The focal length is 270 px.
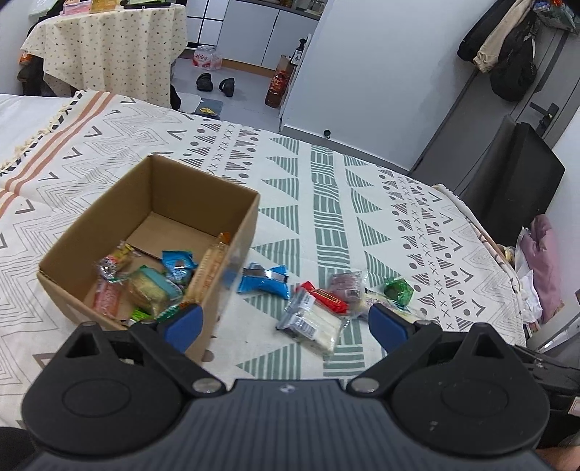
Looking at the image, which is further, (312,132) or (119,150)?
(312,132)

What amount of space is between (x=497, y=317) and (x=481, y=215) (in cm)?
41.4

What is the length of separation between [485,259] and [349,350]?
1.494 ft

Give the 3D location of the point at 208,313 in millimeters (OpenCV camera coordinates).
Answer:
(-65, 61, 216)

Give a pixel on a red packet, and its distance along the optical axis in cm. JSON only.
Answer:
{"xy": [324, 297], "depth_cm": 33.7}

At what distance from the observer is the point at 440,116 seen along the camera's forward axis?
138.8cm

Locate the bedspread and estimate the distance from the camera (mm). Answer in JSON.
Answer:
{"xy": [326, 188], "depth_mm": 533}

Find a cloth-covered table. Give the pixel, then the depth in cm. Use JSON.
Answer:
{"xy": [109, 47], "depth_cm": 49.8}

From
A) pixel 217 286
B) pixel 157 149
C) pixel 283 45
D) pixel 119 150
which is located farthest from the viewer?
pixel 283 45

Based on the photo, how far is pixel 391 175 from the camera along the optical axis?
66.1 cm

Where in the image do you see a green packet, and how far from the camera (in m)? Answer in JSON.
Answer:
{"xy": [399, 290], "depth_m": 0.382}

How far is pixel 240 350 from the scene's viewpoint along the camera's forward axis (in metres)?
0.28

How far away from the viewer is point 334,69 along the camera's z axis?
1.31m

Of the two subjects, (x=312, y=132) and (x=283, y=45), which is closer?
(x=312, y=132)

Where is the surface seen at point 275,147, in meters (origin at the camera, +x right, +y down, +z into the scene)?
(-0.024, -0.215, 0.588)

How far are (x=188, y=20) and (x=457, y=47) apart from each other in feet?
9.30

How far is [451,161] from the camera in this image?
4.328ft

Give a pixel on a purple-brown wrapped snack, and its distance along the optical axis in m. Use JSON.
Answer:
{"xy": [346, 284], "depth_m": 0.350}

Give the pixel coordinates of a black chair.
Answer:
[515, 170]

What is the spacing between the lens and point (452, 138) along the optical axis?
4.324 feet

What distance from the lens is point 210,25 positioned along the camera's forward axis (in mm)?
2238

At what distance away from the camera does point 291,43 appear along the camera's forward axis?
2065 mm

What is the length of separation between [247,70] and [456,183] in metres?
2.19
